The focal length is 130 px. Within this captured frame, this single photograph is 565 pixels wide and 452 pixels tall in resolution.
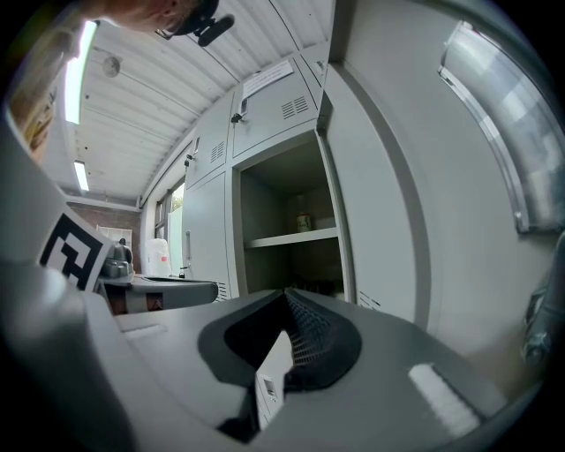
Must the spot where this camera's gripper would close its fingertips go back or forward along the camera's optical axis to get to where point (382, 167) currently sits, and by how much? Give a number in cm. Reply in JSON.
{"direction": "back", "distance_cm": 2.0}

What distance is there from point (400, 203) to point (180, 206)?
2934mm

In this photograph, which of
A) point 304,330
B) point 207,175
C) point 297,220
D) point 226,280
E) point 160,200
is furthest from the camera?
point 160,200

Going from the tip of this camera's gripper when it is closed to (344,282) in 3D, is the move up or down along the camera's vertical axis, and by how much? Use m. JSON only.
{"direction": "down", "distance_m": 0.042}

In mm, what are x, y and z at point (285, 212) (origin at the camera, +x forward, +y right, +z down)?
(657, 9, -58)

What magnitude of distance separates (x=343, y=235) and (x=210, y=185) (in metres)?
0.398

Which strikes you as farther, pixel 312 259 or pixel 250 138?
pixel 312 259

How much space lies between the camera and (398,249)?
82mm

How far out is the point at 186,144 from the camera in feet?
5.030

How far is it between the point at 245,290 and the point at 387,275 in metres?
0.304

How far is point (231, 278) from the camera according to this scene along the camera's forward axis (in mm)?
305

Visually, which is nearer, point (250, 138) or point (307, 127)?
point (307, 127)

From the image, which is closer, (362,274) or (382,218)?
(382,218)

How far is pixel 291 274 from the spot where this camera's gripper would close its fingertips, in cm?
54.4

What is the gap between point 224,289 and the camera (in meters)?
0.314

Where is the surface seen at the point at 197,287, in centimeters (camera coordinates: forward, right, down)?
(11.0, -8.5, 6.2)

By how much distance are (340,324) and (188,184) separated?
62.0cm

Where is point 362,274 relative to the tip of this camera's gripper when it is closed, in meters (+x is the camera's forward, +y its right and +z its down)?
(0.061, 0.119, 0.019)

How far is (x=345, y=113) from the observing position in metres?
0.119

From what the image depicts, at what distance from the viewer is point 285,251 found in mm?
604

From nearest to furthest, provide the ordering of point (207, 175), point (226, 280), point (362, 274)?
point (362, 274)
point (226, 280)
point (207, 175)

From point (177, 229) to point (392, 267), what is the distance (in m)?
2.908

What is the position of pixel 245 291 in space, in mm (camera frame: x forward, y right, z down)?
(306, -95, 170)

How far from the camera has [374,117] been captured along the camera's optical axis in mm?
81

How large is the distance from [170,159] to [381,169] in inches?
109.21

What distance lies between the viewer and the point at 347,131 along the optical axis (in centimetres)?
13.5

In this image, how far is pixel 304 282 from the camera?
551mm
